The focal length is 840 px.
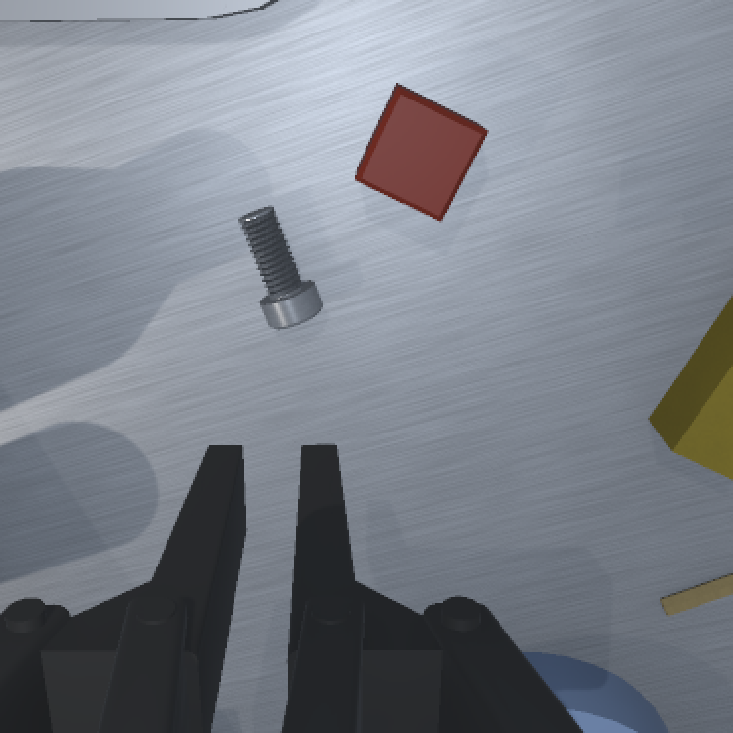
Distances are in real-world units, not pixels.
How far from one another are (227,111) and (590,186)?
0.307ft

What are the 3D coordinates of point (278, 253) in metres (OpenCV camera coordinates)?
(-0.022, -0.029, 0.211)

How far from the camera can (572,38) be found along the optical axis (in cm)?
20.3

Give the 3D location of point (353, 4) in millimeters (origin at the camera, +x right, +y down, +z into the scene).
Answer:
(-3, -86, 201)

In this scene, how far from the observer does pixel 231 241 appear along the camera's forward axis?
221 mm

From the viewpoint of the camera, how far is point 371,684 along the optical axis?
0.096 m

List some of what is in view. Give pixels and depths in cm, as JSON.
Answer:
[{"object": "bolt", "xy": [280, 272], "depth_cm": 21.2}, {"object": "block", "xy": [420, 152], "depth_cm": 19.0}]

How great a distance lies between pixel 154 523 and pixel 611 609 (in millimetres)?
143

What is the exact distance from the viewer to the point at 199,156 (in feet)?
0.701

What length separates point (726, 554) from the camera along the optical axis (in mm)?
253

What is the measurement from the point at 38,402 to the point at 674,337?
180 millimetres

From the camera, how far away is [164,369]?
9.23 inches

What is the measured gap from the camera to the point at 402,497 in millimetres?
248

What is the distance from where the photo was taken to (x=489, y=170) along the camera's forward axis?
21.4 centimetres

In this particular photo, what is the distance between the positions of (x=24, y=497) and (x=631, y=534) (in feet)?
0.601
